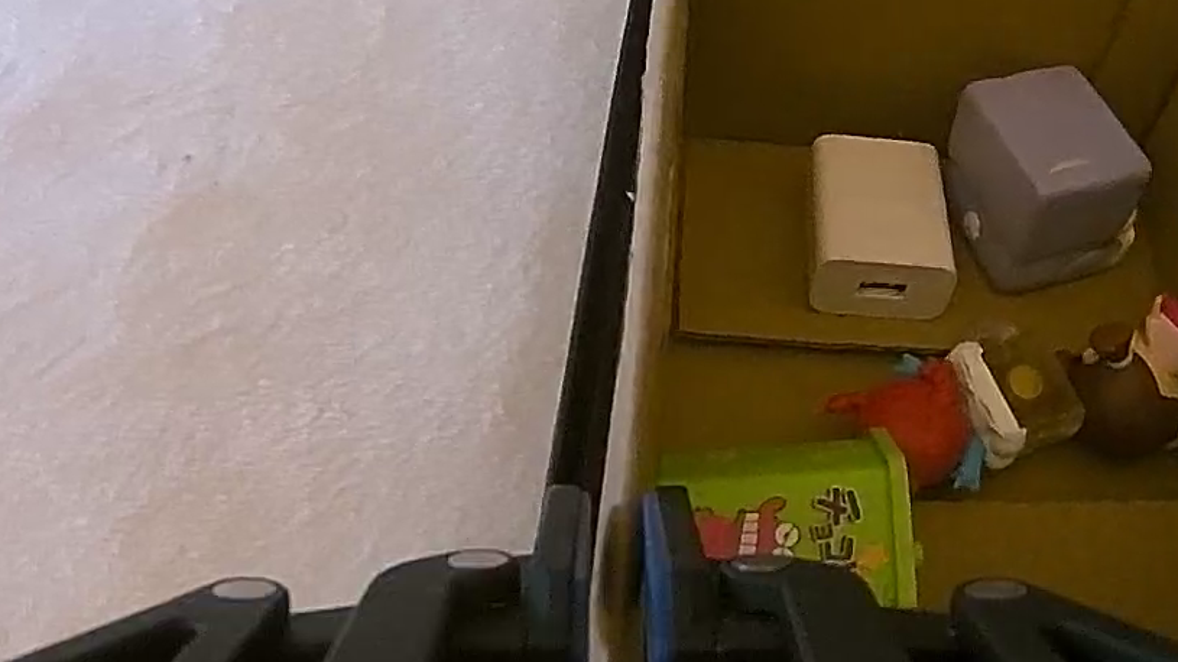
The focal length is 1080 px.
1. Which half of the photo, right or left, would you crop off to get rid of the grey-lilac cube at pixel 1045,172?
Right.
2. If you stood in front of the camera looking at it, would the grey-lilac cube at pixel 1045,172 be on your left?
Yes.
